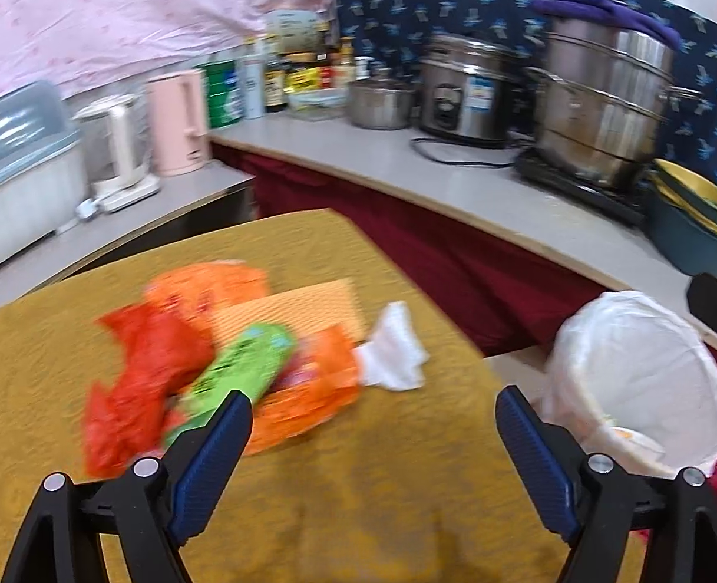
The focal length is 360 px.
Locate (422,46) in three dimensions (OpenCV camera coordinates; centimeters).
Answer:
(19.5, -77.0, 93.7)

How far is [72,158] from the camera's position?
49.6 centimetres

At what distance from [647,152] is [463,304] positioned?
494 mm

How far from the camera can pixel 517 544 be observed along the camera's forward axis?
0.192 meters

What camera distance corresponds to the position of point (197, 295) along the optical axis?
34.1cm

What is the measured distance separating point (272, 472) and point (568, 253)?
1.450 feet

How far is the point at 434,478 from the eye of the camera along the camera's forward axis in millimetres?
237

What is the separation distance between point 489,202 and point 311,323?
1.189 feet

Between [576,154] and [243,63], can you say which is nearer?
[576,154]

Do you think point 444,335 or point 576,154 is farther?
point 576,154

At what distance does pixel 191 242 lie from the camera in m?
0.468

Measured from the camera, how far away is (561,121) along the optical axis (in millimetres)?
515

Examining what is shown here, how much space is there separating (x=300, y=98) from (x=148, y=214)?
52.2 cm

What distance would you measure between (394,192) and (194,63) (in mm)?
755

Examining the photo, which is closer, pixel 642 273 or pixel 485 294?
pixel 642 273

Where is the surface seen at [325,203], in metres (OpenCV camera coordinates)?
(-0.071, -0.188, 0.758)

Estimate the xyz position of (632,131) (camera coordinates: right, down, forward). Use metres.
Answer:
(0.470, -0.277, 0.447)

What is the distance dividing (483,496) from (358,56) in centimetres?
132.5

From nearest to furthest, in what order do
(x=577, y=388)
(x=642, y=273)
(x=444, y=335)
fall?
(x=577, y=388) → (x=444, y=335) → (x=642, y=273)

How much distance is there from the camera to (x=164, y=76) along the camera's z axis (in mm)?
608

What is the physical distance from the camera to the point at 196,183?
27.79 inches

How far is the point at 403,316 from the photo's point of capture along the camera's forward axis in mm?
306

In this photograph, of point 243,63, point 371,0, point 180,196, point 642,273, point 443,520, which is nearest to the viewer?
point 443,520
